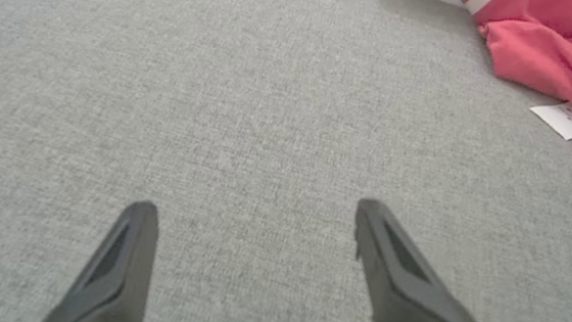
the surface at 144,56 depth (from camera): 8.5 inches
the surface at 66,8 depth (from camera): 9.2 inches
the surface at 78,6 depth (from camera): 9.4 inches
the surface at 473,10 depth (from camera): 13.1 inches
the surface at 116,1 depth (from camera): 9.8 inches
